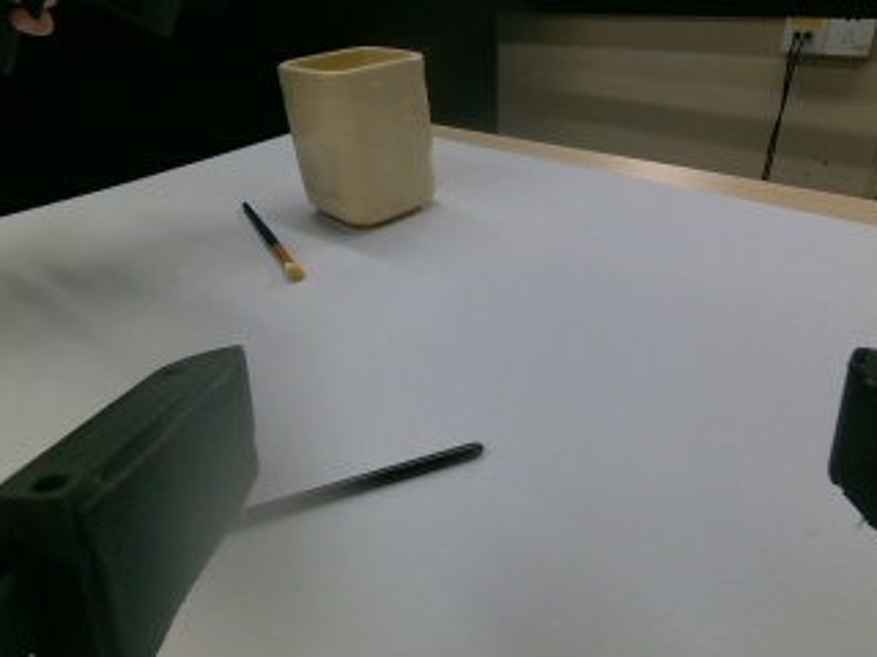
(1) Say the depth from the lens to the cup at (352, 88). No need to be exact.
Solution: 15 inches
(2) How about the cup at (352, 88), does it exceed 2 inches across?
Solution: yes
